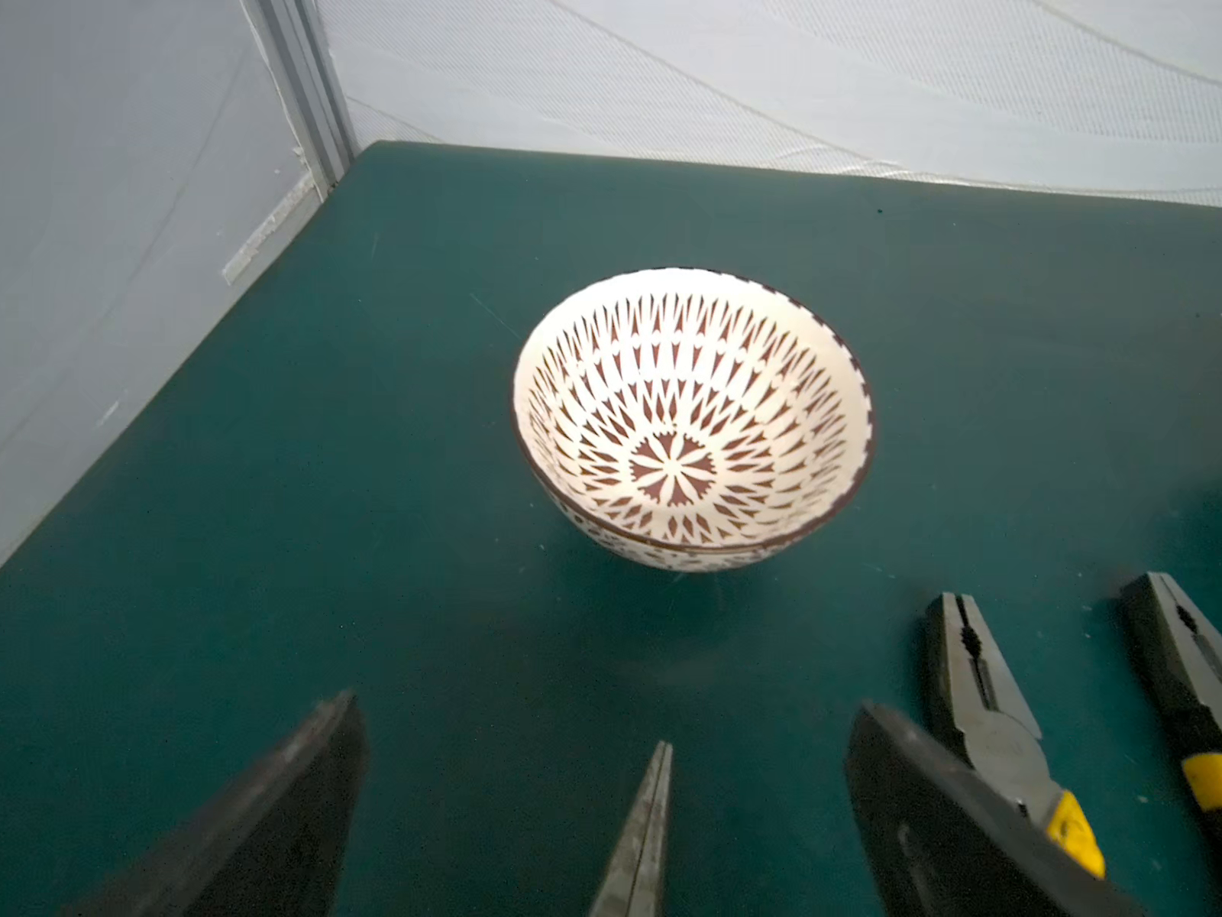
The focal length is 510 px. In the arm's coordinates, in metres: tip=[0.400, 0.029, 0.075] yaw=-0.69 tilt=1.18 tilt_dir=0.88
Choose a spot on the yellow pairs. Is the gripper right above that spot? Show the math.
Yellow pairs: pixel (995, 715)
Spot straight below the gripper: (605, 797)
Gap right in the image: about 0.110 m
Gap up in the image: about 0.017 m
Image right, in the arm's axes = (cos(yaw), sin(yaw)) = (cos(-0.69), sin(-0.69)) = (0.771, -0.637)
Image up, in the arm's axes = (-sin(yaw), cos(yaw)) = (0.637, 0.771)
Move = gap right * image right + gap up * image up = 0.110 * (0.771, -0.637) + 0.017 * (0.637, 0.771) = (0.096, -0.057) m
Goal = tip + move = (0.400, 0.029) + (0.096, -0.057) = (0.496, -0.028) m
Distance to move = sqrt(0.096^2 + (-0.057)^2) = 0.112 m
Lined up (within 0.02 m)? 0.112 >= 0.02, so no
